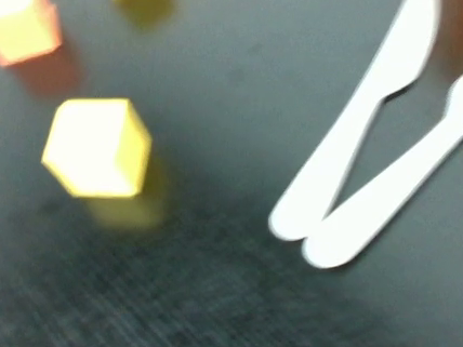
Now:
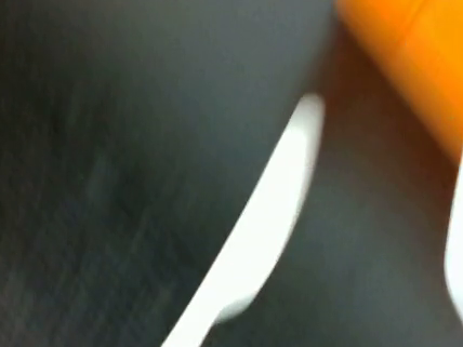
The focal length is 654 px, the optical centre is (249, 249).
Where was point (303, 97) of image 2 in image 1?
out of view
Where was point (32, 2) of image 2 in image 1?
out of view
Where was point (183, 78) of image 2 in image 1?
out of view
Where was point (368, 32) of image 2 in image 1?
out of view
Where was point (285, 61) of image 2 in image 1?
out of view
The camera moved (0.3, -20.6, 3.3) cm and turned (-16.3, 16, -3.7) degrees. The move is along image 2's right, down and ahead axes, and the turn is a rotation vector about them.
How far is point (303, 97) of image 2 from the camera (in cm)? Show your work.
Match in image 1: out of view, so can't triangulate
Depth by eye ≈ 29.5 cm
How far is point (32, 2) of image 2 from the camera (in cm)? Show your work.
Match in image 1: out of view, so can't triangulate
Depth by eye ≈ 29.0 cm
